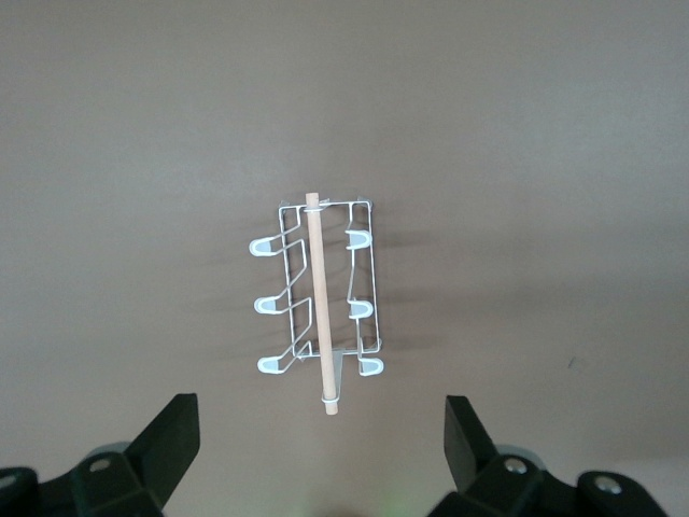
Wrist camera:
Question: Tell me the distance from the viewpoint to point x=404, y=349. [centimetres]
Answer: about 65 cm

